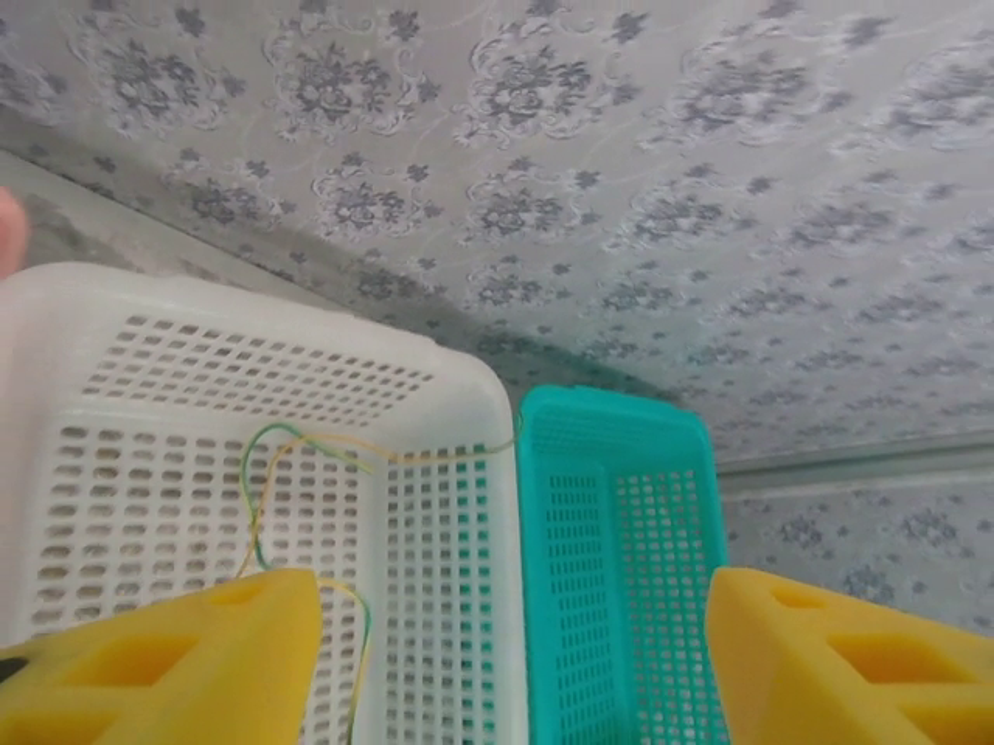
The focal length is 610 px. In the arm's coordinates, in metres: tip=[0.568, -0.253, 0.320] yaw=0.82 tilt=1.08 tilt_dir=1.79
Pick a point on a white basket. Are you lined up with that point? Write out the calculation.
White basket: at (140, 381)
Where the gripper would land if lowered straight down: (60, 602)
Error right in the picture ≈ 0.004 m
Error up in the picture ≈ 0.104 m
Picture right, in the arm's axes = (cos(yaw), sin(yaw)) = (cos(0.82), sin(0.82)) = (0.682, 0.731)
Picture up, in the arm's axes = (-sin(yaw), cos(yaw)) = (-0.731, 0.682)
Move = error right · picture right + error up · picture up = 0.004 · (0.682, 0.731) + 0.104 · (-0.731, 0.682) = (-0.073, 0.074) m
Goal = tip + move = (0.568, -0.253) + (-0.073, 0.074) = (0.495, -0.179) m
Distance to move = √((-0.073)² + 0.074²) = 0.104 m
Lined up (within 0.02 m)? 0.104 ≥ 0.02, so no
